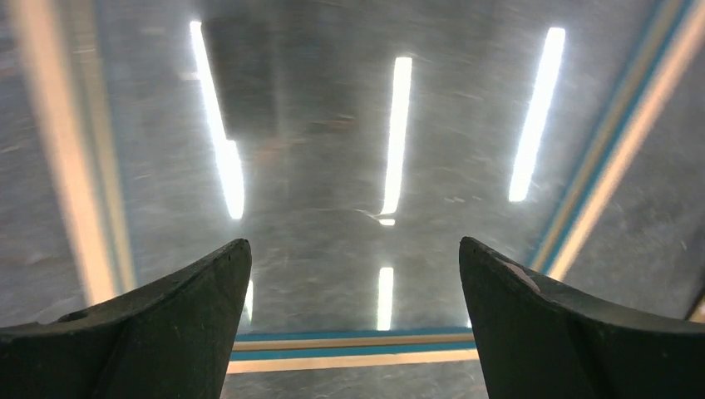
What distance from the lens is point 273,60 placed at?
187 millimetres

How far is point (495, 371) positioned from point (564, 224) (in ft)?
0.702

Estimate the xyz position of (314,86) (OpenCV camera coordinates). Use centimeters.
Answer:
(-2.4, -6.3, 19.7)

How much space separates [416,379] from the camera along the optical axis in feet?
1.175

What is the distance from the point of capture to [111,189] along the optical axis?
8.05 inches

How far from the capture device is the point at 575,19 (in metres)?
0.205

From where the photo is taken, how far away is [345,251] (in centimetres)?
25.9

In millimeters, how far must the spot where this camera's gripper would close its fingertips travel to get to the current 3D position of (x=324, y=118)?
90

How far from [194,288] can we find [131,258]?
0.166m

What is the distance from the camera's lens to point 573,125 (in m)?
0.242

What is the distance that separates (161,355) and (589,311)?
0.309ft

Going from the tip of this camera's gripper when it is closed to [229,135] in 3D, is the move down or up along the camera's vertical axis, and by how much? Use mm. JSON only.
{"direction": "up", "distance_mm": 55}

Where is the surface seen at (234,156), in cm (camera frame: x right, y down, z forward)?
(-7.2, -2.6, 20.9)

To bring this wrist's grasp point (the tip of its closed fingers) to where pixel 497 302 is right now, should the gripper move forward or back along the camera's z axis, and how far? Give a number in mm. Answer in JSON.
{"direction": "back", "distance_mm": 41}

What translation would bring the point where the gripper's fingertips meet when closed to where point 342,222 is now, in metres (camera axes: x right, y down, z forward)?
(-0.009, -0.004, 0.097)

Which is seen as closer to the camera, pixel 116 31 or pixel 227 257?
pixel 227 257

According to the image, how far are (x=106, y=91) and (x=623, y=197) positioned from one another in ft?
1.177

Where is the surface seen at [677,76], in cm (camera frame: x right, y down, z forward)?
(21.3, -8.2, 23.7)

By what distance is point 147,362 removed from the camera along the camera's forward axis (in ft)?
0.249

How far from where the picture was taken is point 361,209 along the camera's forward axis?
244 mm

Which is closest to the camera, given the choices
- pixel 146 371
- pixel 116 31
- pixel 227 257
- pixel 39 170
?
pixel 146 371

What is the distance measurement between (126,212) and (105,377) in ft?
0.587

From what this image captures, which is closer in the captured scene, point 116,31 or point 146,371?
point 146,371

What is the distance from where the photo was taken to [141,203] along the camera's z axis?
0.697 feet

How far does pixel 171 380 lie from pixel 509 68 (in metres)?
0.222

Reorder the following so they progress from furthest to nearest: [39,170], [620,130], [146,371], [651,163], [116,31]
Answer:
[651,163] > [620,130] > [39,170] > [116,31] > [146,371]

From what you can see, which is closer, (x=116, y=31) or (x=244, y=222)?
(x=116, y=31)
